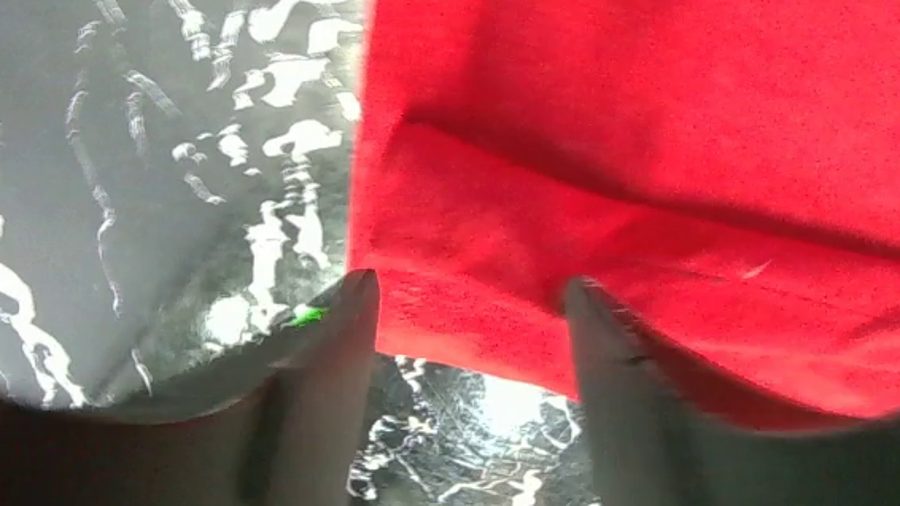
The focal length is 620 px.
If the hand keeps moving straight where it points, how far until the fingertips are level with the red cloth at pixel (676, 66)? 4.0cm.
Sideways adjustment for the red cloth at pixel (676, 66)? 4.9cm to the right.
